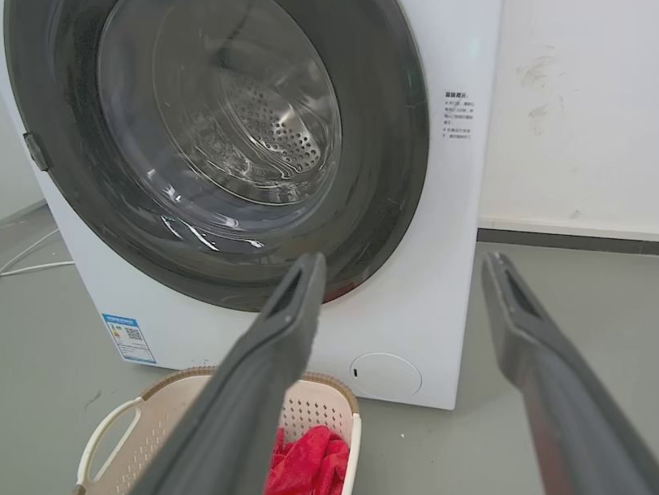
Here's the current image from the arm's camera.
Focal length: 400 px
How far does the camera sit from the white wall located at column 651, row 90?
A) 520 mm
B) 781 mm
B) 781 mm
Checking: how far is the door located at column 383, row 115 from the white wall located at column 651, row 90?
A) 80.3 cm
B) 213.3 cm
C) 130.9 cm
A) 80.3 cm
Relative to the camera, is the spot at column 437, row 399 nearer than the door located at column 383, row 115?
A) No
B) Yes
A) No
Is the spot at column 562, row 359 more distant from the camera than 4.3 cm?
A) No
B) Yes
B) Yes
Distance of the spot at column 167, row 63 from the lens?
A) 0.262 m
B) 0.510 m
B) 0.510 m
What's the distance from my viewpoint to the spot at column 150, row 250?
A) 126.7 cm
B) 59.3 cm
B) 59.3 cm
